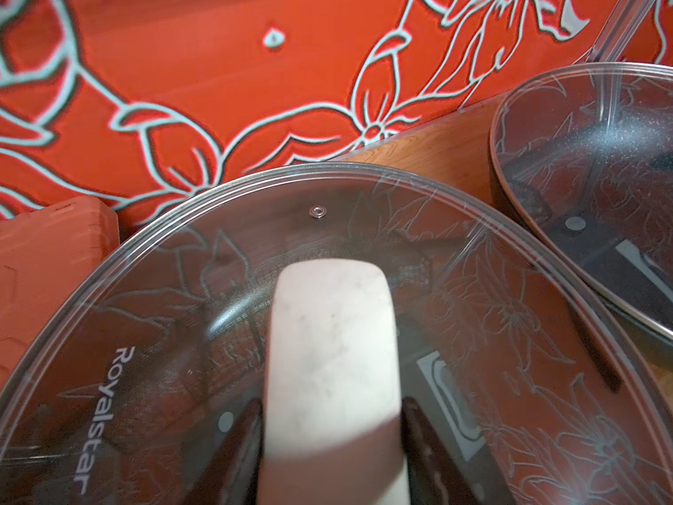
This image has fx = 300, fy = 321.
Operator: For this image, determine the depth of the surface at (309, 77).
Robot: The range from the camera to the surface at (309, 77) is 31.9 cm.
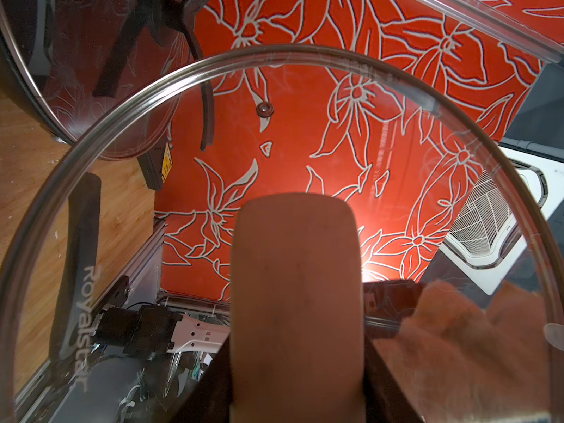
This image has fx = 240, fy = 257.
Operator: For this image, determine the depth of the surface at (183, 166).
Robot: The range from the camera to the surface at (183, 166) is 69.4 cm.
